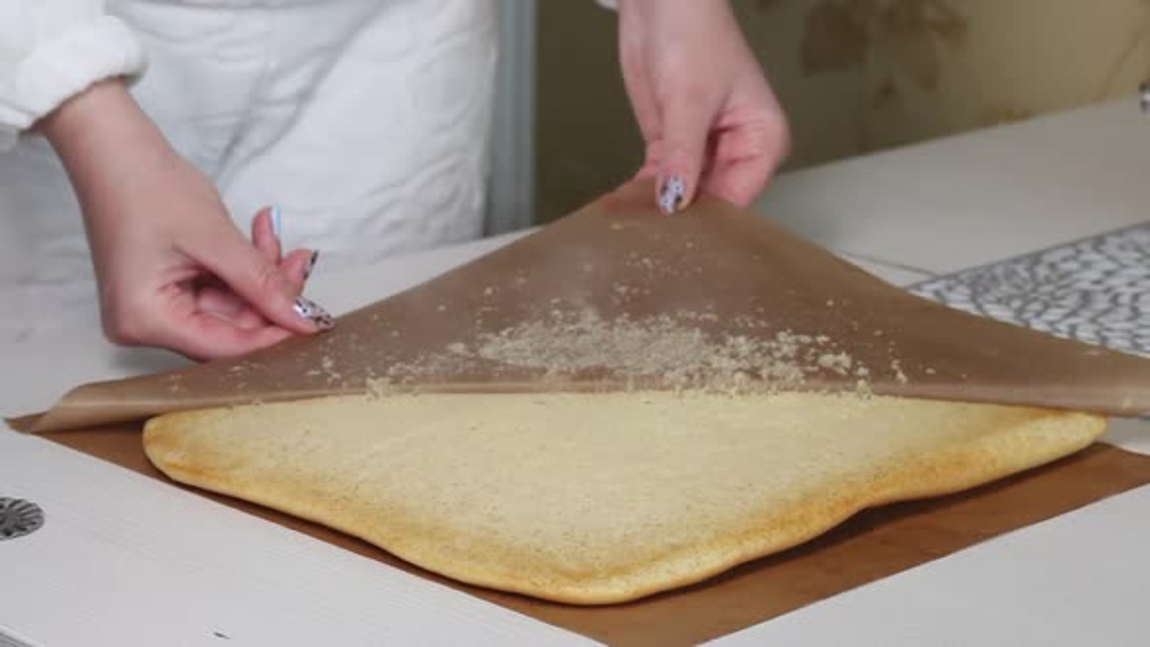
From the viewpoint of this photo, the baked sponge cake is 1.42m away.
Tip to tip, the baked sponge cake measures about 0.46m.
